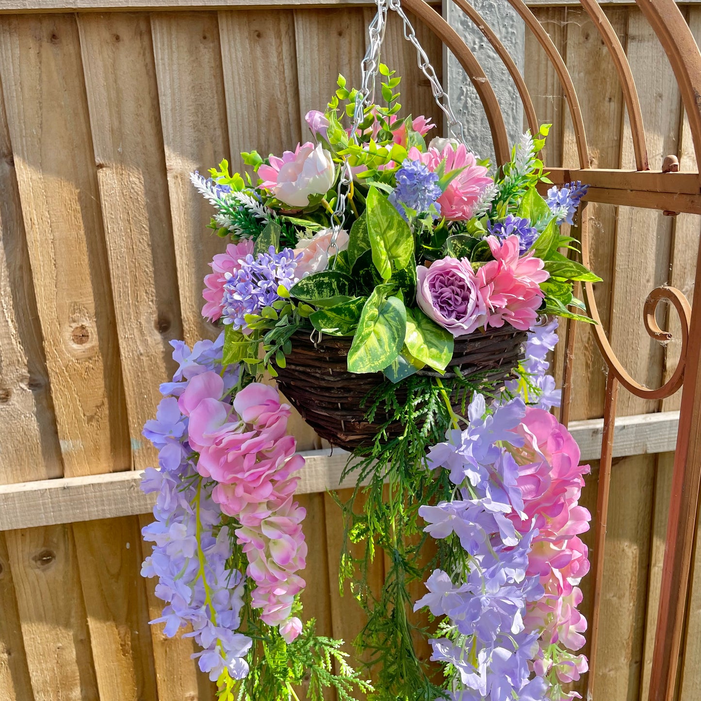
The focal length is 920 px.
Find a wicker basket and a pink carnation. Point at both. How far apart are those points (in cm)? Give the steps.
Wicker basket: pixel (349, 391), depth ≈ 105.0 cm
Pink carnation: pixel (512, 284), depth ≈ 102.2 cm
Offset in the image plane ≈ 21.7 cm
Depth offset = 105.0 - 102.2 = 2.8 cm
Total distance = sqrt(offset in the image plane^2 + depth offset^2) = sqrt(21.7^2 + 2.8^2) = 21.9 cm
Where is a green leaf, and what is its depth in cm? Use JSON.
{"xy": [387, 235], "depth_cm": 102.0}
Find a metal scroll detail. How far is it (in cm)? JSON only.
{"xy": [649, 327], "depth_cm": 122.9}
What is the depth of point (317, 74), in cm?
157.9
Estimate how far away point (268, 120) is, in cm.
158.4
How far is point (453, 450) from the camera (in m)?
0.995
